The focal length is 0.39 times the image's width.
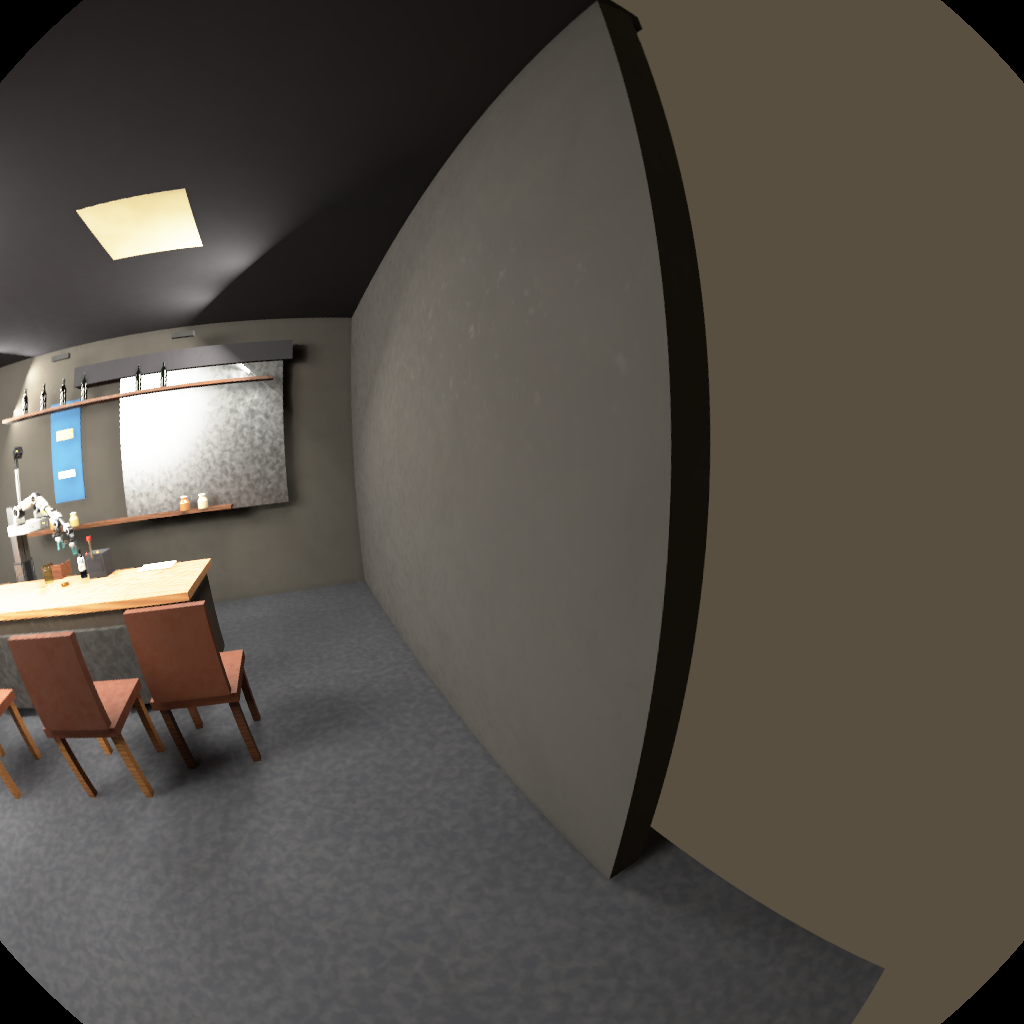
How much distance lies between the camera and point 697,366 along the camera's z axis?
29.55 inches

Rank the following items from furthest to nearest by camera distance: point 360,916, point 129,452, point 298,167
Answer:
point 129,452 > point 298,167 > point 360,916

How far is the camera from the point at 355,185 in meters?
1.544

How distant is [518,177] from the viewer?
1.001 meters

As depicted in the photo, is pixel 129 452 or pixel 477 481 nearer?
pixel 477 481

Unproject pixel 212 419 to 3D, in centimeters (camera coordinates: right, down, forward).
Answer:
(-295.6, -91.3, 313.8)

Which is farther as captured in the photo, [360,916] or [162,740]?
[162,740]

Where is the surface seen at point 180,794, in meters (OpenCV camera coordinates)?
(-1.578, 1.345, 1.104)

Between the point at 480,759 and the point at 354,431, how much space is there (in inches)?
131.83

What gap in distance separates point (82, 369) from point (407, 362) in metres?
3.752

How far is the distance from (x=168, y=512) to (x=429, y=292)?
11.048ft

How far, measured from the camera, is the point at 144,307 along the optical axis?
2.139m

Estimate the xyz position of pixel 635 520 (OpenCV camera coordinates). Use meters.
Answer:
(0.264, 0.018, 0.834)

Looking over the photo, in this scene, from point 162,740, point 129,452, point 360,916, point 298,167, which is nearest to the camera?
point 360,916

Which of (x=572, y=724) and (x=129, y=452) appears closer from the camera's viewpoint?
(x=572, y=724)

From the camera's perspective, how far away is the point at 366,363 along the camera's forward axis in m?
3.146

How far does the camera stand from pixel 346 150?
1.233 metres

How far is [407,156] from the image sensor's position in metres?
1.373

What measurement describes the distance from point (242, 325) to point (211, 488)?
1.716m

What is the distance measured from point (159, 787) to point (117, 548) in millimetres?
3110

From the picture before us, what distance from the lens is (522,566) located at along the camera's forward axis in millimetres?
1265

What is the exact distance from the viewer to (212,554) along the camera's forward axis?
339.8cm

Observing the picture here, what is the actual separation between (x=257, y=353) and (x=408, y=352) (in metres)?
2.349
